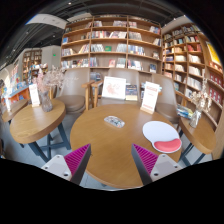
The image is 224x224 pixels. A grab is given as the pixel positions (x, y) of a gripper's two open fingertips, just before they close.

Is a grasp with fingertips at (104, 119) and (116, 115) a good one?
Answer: No

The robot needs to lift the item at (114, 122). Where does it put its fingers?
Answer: [[109, 124], [122, 120]]

